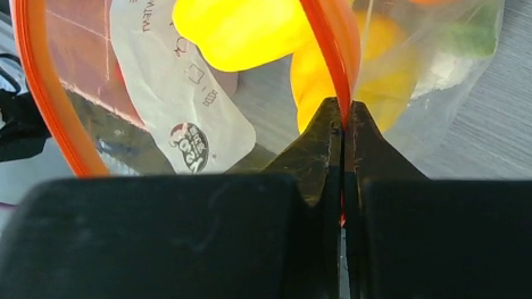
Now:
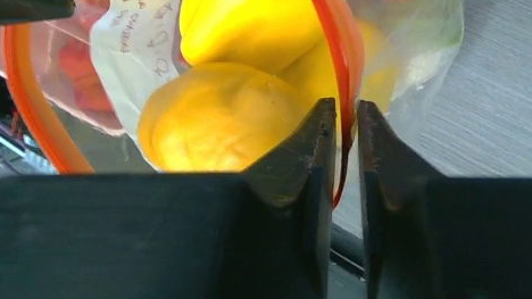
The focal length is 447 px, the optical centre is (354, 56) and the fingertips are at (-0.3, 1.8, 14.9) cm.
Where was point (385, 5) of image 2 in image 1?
[413, 9]
